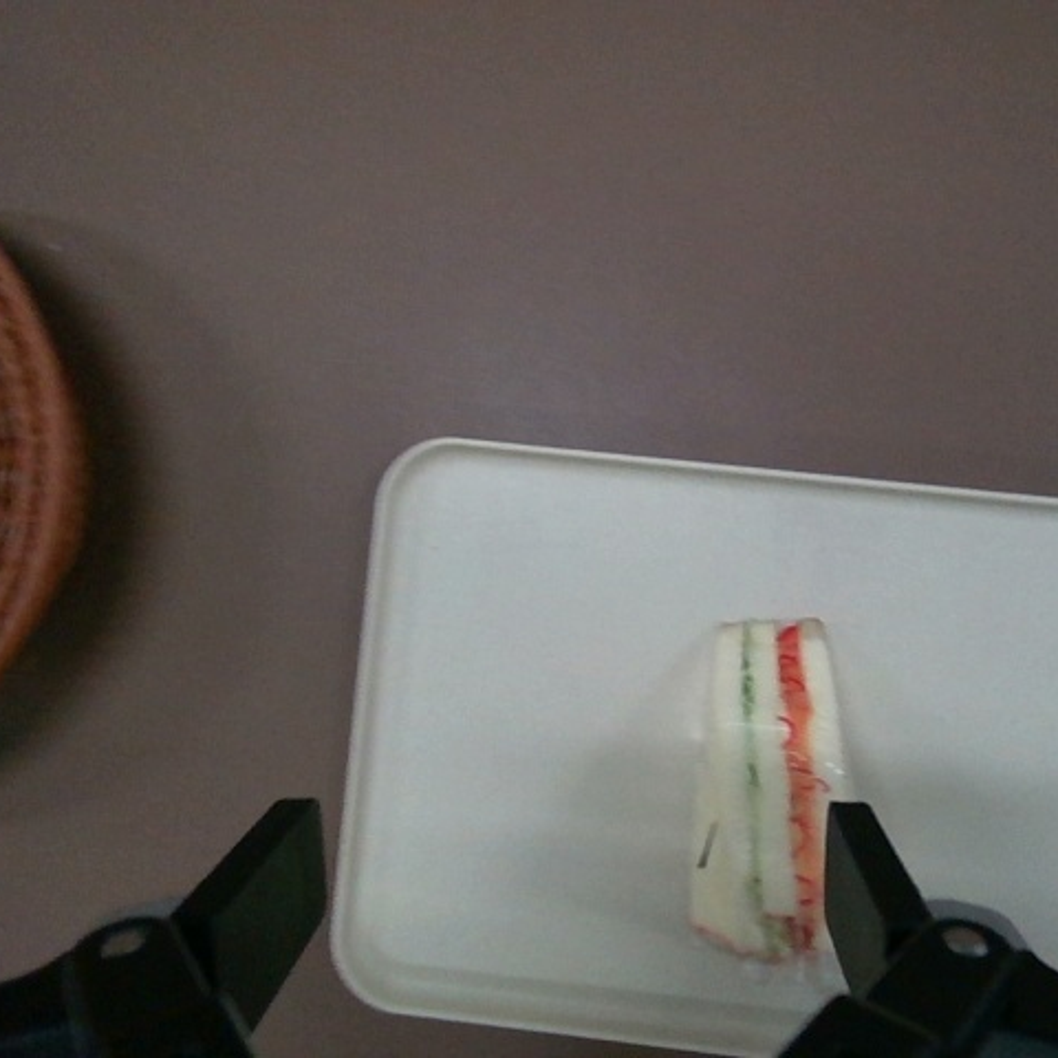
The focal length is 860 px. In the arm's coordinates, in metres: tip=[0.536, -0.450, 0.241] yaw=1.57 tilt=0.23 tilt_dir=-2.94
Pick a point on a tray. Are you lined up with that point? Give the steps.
Tray: at (1019, 638)
Where the gripper would land: (640, 681)
Error right in the image ~ 0.174 m
Error up in the image ~ 0.018 m
Image right, in the arm's axes = (cos(yaw), sin(yaw)) = (cos(1.57), sin(1.57)) = (0.001, 1.000)
Image up, in the arm's axes = (-sin(yaw), cos(yaw)) = (-1.000, 0.001)
Move = error right * image right + error up * image up = 0.174 * (0.001, 1.000) + 0.018 * (-1.000, 0.001) = (-0.018, 0.174) m
Target = tip + move = (0.536, -0.450) + (-0.018, 0.174) = (0.518, -0.276) m
Distance to move = sqrt((-0.018)**2 + 0.174**2) = 0.175 m
Lined up (within 0.02 m)? 0.175 >= 0.02, so no
